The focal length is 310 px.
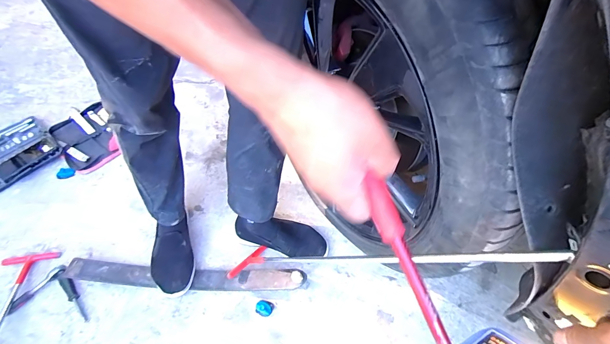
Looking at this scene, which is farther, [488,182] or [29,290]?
[29,290]

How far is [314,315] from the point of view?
2.431 ft

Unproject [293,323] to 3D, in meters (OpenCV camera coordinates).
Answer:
(-0.028, 0.364, 0.739)

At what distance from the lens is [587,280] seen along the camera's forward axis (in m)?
0.304

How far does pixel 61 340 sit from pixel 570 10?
106.6cm

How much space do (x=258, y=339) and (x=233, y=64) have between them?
706 millimetres

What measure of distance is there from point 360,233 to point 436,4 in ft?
1.638

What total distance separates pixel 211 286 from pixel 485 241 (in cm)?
63.3

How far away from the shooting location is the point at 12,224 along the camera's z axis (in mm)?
890

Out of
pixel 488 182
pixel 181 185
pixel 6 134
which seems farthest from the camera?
pixel 6 134

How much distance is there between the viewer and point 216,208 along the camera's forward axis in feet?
2.978

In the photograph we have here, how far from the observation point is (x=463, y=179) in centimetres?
37.3

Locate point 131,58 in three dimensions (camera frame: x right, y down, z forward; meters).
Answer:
(-0.252, -0.164, 0.446)

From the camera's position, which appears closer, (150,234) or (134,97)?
(134,97)

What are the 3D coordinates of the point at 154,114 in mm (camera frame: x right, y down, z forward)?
(-251, -97, 513)

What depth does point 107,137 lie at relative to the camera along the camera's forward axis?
104.4cm

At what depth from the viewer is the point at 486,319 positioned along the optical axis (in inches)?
29.33

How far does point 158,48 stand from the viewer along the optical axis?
46.6cm

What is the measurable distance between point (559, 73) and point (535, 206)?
5.65 inches

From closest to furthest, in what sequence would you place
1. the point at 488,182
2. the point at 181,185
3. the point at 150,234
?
the point at 488,182
the point at 181,185
the point at 150,234

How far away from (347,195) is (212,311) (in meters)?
0.674

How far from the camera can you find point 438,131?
1.219ft

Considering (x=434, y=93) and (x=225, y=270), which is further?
(x=225, y=270)
